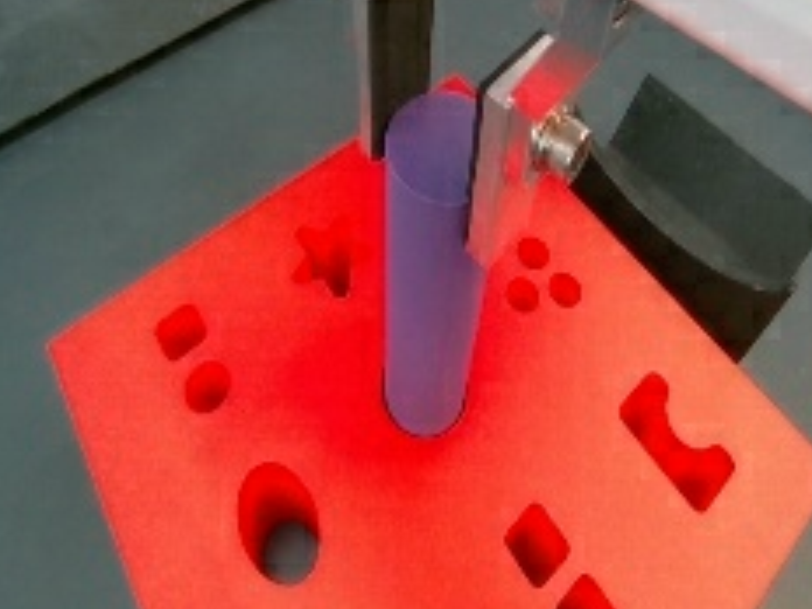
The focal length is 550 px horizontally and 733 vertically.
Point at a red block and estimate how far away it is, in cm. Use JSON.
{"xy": [610, 502], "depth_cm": 20.5}
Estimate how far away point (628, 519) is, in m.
0.203
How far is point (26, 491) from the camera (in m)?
0.248
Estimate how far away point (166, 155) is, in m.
0.335
